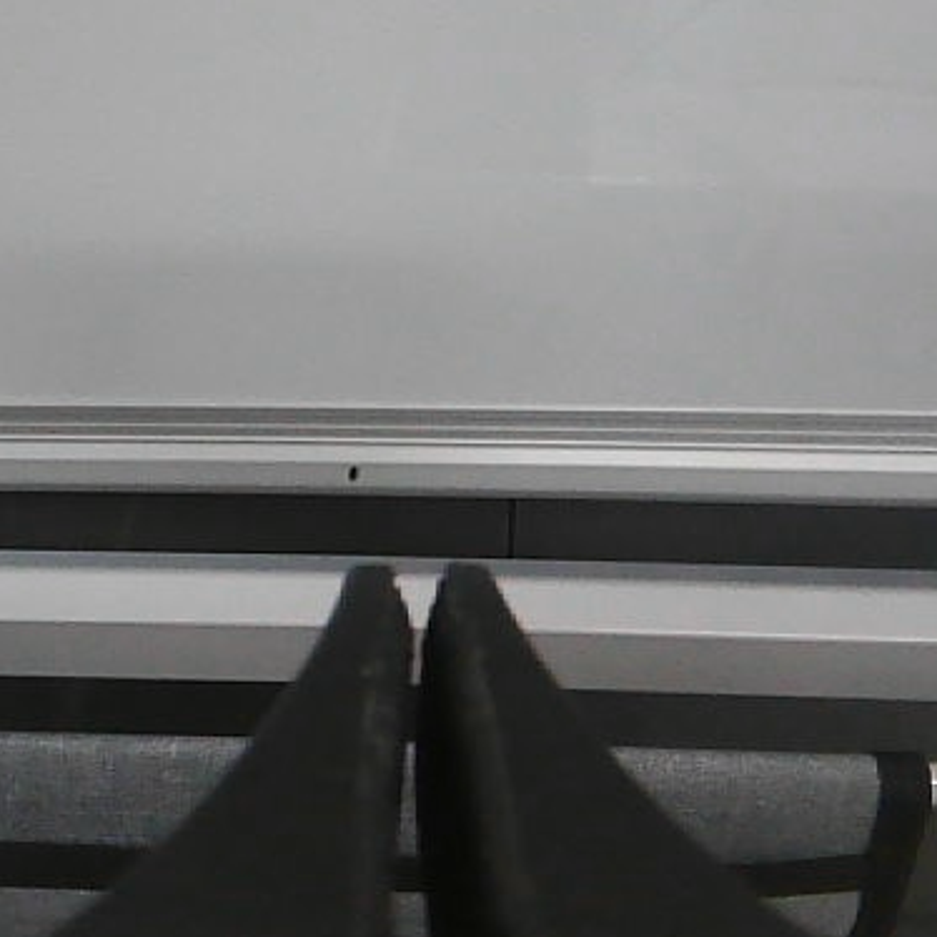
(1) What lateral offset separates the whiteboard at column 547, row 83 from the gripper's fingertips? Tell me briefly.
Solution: Close to 21 millimeters to the right.
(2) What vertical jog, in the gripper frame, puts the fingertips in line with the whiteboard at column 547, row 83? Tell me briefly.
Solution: Move the gripper 38 millimeters up.
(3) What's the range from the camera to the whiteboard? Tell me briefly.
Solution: 184 millimeters.
